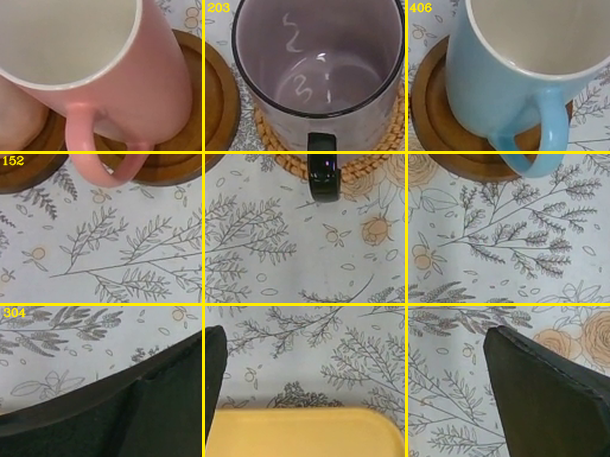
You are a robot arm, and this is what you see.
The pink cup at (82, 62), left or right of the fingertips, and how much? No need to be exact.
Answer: 17 cm to the left.
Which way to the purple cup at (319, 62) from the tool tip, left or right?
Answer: Left.
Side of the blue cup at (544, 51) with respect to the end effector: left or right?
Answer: Right.
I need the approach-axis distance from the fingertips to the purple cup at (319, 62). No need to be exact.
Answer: About 23 cm.
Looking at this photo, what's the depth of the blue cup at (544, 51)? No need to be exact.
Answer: About 28 cm.
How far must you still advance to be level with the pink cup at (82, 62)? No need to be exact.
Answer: About 20 cm.
